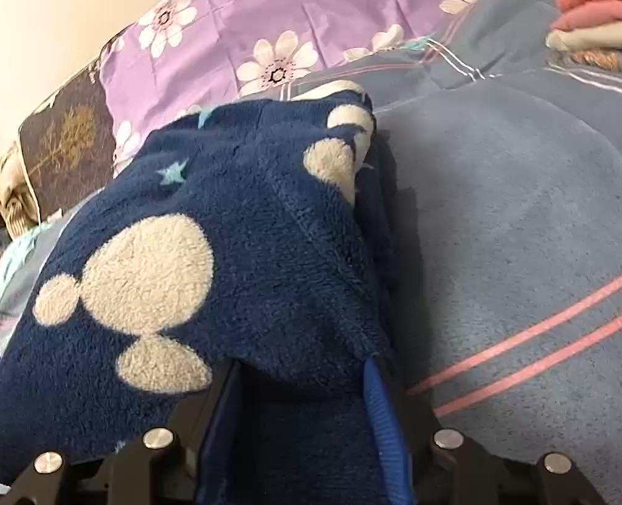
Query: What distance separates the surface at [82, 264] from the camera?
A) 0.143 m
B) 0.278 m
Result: A
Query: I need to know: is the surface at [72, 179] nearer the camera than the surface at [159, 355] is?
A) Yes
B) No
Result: B
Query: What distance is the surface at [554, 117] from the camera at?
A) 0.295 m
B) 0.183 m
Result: B
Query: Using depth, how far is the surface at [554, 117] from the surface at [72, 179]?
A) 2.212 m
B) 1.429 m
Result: B
